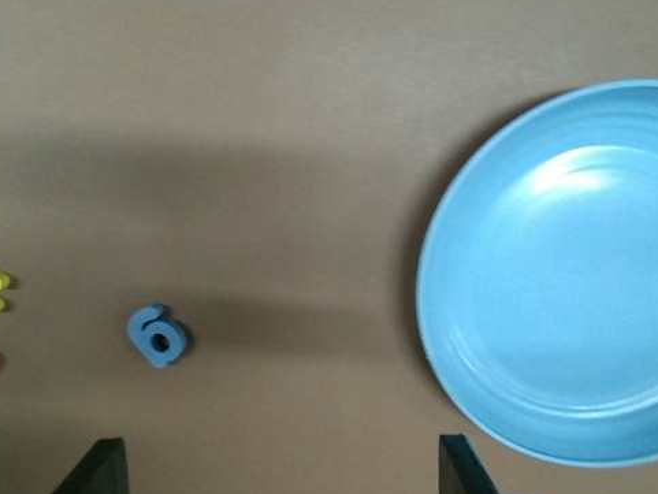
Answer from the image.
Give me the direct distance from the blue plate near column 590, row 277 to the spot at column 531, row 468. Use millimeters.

About 119 mm.

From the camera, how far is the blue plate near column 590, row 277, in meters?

About 0.280 m.

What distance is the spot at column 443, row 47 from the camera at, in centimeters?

About 26.0 cm.

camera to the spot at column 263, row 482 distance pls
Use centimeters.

About 31.1 cm.

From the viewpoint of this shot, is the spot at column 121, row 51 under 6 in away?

No.

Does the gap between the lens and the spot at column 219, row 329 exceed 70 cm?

No.

